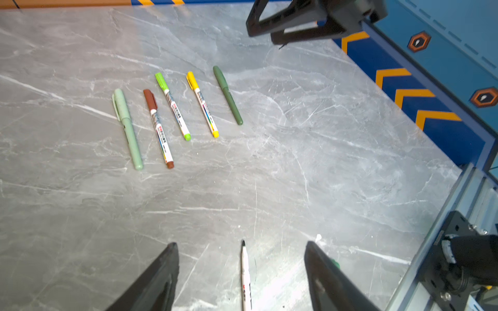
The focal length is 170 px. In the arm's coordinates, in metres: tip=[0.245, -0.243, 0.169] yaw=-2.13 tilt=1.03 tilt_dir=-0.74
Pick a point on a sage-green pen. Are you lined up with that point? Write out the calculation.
Sage-green pen: pixel (118, 96)
Where the gripper would land, going straight down: (211, 258)
Offset right in the image ≈ -0.166 m
Offset up in the image ≈ 0.209 m
Image right, in the arm's axes = (cos(yaw), sin(yaw)) = (cos(-2.13), sin(-2.13)) = (-0.531, -0.848)
Image up, in the arm's axes = (-sin(yaw), cos(yaw)) = (0.848, -0.531)
Move = offset right × image right + offset up × image up = -0.166 × (-0.531, -0.848) + 0.209 × (0.848, -0.531) = (0.265, 0.030) m
New position = tip + move = (0.245, -0.243) + (0.265, 0.030) = (0.510, -0.213) m
Length of the move = √(0.265² + 0.030²) = 0.267 m
Lined up (within 0.02 m)? 0.267 ≥ 0.02, so no
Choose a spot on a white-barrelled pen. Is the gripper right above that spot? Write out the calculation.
White-barrelled pen: pixel (244, 258)
Where the gripper would land, going straight down: (211, 258)
Offset right in the image ≈ 0.043 m
Offset up in the image ≈ 0.000 m
Image right, in the arm's axes = (cos(yaw), sin(yaw)) = (cos(-2.13), sin(-2.13)) = (-0.531, -0.848)
Image up, in the arm's axes = (-sin(yaw), cos(yaw)) = (0.848, -0.531)
Move = offset right × image right + offset up × image up = 0.043 × (-0.531, -0.848) + 0.000 × (0.848, -0.531) = (-0.023, -0.036) m
New position = tip + move = (0.245, -0.243) + (-0.023, -0.036) = (0.222, -0.279) m
Length of the move = √((-0.023)² + (-0.036)²) = 0.043 m
Lined up (within 0.02 m)? 0.043 ≥ 0.02, so no
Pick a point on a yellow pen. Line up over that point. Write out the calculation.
Yellow pen: pixel (191, 78)
Where the gripper would land, going straight down: (211, 258)
Offset right in the image ≈ -0.065 m
Offset up in the image ≈ 0.279 m
Image right, in the arm's axes = (cos(yaw), sin(yaw)) = (cos(-2.13), sin(-2.13)) = (-0.531, -0.848)
Image up, in the arm's axes = (-sin(yaw), cos(yaw)) = (0.848, -0.531)
Move = offset right × image right + offset up × image up = -0.065 × (-0.531, -0.848) + 0.279 × (0.848, -0.531) = (0.271, -0.093) m
New position = tip + move = (0.245, -0.243) + (0.271, -0.093) = (0.516, -0.336) m
Length of the move = √(0.271² + (-0.093)²) = 0.287 m
Lined up before moving (within 0.02 m)? 0.287 ≥ 0.02, so no
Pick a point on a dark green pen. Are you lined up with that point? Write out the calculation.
Dark green pen: pixel (218, 73)
Where the gripper would land, going straight down: (211, 258)
Offset right in the image ≈ -0.014 m (as if seen from straight overhead; perspective puts the point's pixel right of the landing spot)
Offset up in the image ≈ 0.305 m
Image right, in the arm's axes = (cos(yaw), sin(yaw)) = (cos(-2.13), sin(-2.13)) = (-0.531, -0.848)
Image up, in the arm's axes = (-sin(yaw), cos(yaw)) = (0.848, -0.531)
Move = offset right × image right + offset up × image up = -0.014 × (-0.531, -0.848) + 0.305 × (0.848, -0.531) = (0.266, -0.150) m
New position = tip + move = (0.245, -0.243) + (0.266, -0.150) = (0.511, -0.393) m
Length of the move = √(0.266² + (-0.150)²) = 0.305 m
Lined up (within 0.02 m)? 0.305 ≥ 0.02, so no
